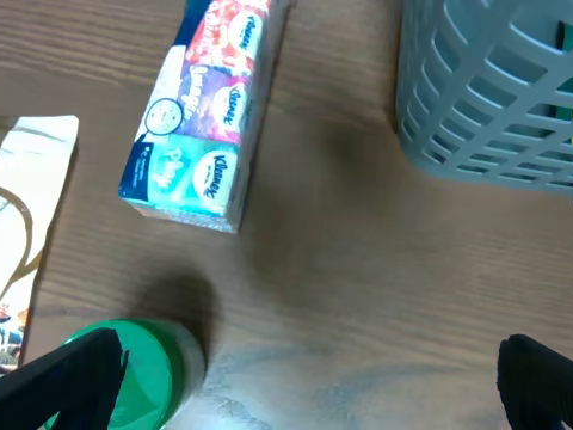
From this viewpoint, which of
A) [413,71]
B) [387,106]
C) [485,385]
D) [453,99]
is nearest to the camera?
[453,99]

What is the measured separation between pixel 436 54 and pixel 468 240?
0.557 feet

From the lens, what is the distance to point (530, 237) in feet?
1.003

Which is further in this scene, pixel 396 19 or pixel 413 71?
pixel 396 19

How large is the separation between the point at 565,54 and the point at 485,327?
0.216m

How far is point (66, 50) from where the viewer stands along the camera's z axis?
350 millimetres

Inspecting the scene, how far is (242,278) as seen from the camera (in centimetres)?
29.8

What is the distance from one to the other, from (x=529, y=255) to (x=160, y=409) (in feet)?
0.946

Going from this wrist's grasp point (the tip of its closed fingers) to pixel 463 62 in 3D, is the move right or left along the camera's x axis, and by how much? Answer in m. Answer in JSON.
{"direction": "right", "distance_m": 0.077}

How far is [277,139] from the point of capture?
0.328 m

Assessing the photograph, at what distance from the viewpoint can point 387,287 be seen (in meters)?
0.296

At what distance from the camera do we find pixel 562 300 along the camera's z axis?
29.2 centimetres

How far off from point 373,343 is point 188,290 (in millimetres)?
144

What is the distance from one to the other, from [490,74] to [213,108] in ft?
0.582

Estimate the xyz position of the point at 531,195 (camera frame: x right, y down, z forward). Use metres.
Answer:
(0.209, -0.017, 0.315)

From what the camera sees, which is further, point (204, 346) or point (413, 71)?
point (204, 346)

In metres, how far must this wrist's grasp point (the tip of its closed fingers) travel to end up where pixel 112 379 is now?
0.047

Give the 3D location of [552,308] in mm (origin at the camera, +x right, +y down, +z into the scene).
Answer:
(210, 74, 290)

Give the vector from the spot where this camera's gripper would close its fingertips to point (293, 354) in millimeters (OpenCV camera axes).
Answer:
(0, 68, 188)

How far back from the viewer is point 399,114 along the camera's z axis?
0.973 feet

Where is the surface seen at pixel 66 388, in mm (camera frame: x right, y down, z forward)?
(-43, 34, 79)

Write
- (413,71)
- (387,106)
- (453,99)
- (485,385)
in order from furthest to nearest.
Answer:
(387,106)
(485,385)
(413,71)
(453,99)

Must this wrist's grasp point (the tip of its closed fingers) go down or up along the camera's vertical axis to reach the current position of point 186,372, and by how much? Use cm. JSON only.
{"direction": "down", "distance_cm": 5.8}

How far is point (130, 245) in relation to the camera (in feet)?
0.999

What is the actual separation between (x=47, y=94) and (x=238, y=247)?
0.210 m

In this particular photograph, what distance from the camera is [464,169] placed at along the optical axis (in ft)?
0.923

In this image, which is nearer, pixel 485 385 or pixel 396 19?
pixel 485 385
